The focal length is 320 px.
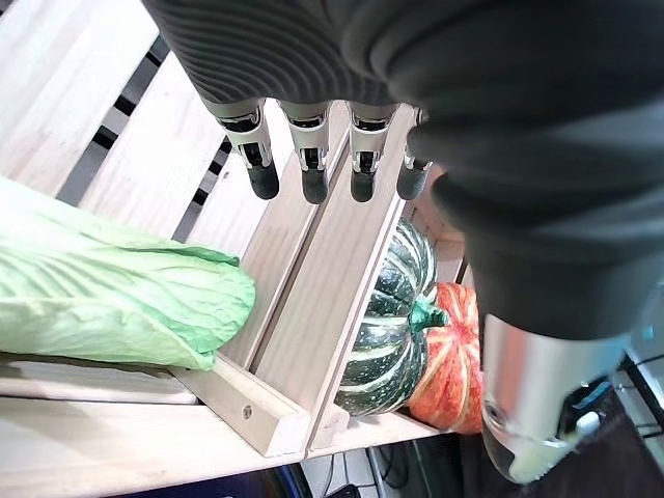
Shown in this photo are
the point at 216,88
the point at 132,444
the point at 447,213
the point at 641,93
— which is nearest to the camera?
the point at 641,93

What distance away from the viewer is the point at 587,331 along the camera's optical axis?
0.052m

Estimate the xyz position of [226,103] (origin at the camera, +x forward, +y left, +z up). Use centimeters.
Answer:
(9.6, 3.3, 4.9)

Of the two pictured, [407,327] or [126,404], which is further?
[407,327]

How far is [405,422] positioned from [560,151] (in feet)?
1.327

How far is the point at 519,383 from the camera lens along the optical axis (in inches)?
2.44

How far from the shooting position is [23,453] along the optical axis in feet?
0.360

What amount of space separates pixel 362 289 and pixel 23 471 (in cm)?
18.4

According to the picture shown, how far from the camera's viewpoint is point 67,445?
4.90 inches

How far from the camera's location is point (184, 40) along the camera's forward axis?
0.070m

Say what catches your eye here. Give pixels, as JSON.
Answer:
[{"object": "squash", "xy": [389, 332]}]

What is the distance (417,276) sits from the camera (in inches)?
12.85

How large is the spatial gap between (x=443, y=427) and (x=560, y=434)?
0.417m

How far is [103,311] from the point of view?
0.161m

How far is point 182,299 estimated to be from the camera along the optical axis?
19.7 centimetres

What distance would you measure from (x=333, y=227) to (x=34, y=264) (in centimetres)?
18.1

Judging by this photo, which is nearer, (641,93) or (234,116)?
(641,93)

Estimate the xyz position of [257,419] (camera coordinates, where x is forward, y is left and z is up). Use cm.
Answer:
(19.9, 4.8, -9.2)
